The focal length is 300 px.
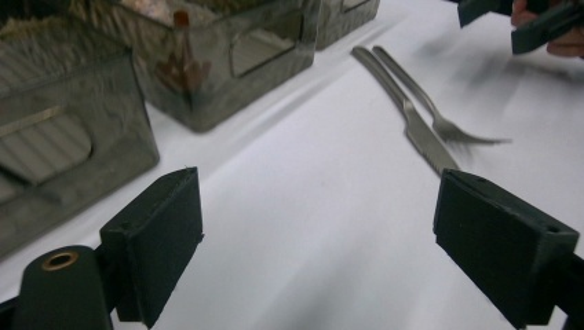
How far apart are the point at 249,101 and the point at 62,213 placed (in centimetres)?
14.5

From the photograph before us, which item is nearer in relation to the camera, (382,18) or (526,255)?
(526,255)

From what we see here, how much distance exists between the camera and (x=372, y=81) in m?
0.289

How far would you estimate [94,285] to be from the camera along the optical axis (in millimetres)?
53

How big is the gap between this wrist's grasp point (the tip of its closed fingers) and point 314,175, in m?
0.089

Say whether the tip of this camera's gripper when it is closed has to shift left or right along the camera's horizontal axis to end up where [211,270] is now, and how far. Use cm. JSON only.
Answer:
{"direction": "left", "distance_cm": 5.1}

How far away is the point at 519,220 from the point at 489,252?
1.3cm

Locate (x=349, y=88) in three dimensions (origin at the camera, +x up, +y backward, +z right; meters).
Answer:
(0.071, -0.277, 0.053)

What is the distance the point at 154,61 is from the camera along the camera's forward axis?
196 mm

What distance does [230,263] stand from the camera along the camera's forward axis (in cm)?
15.7

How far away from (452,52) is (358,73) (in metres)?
0.137

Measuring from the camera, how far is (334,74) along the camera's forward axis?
0.955 ft

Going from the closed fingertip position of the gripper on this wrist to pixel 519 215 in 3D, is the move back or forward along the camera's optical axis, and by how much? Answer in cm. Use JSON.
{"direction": "back", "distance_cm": 4.8}

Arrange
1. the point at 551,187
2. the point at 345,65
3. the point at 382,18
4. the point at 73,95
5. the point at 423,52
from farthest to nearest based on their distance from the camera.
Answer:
1. the point at 382,18
2. the point at 423,52
3. the point at 345,65
4. the point at 551,187
5. the point at 73,95

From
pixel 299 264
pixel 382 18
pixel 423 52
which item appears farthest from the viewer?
pixel 382 18

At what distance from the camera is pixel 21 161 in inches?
7.24

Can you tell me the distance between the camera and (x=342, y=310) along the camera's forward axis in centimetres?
14.6

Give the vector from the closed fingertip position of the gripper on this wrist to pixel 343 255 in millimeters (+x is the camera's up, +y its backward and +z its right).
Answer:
(-42, -52, 19)

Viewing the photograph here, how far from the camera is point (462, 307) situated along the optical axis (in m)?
0.151

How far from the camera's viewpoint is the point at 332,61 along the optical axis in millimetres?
309

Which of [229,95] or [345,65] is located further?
[345,65]

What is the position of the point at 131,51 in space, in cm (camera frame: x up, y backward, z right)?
(5.6, -14.6, -7.9)

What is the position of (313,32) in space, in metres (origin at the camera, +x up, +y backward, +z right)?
(0.121, -0.271, 0.019)

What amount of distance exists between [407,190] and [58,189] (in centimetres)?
20.1

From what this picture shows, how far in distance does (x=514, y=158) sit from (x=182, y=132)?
25.4 cm

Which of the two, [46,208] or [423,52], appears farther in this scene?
[423,52]

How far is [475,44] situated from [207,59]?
34.6 cm
